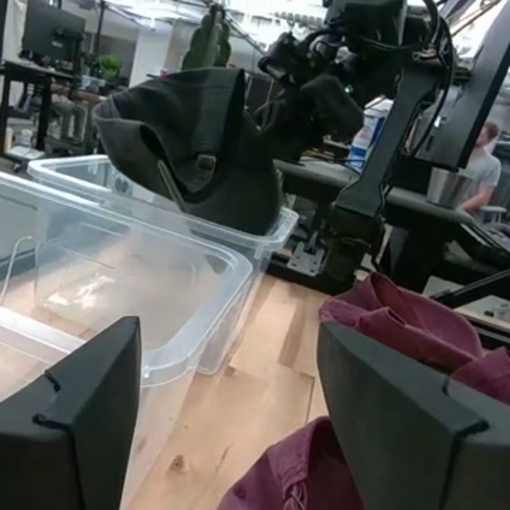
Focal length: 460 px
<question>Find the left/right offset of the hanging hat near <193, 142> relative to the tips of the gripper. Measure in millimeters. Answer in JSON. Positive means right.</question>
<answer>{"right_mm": -12}</answer>
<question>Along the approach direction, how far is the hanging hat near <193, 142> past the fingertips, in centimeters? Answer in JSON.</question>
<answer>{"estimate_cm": 32.5}</answer>
